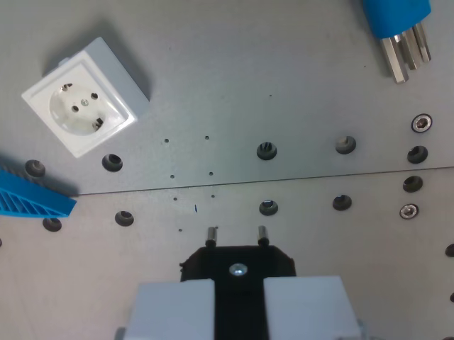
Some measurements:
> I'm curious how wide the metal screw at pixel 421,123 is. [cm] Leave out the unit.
1.7
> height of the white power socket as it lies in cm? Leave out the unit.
5.0
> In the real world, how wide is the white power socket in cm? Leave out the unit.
7.2
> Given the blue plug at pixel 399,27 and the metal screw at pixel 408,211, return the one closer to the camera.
blue plug
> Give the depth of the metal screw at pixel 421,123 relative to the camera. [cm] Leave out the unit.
38.0
